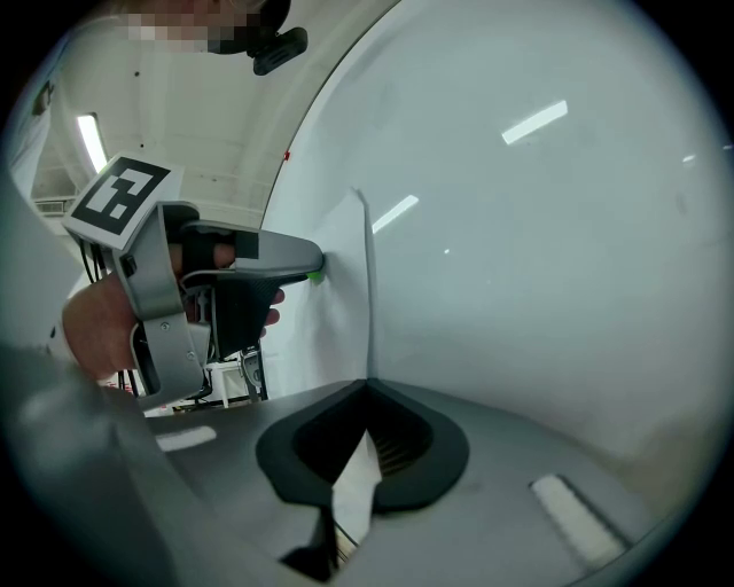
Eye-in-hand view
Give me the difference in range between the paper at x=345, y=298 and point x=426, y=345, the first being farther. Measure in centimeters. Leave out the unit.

5.4

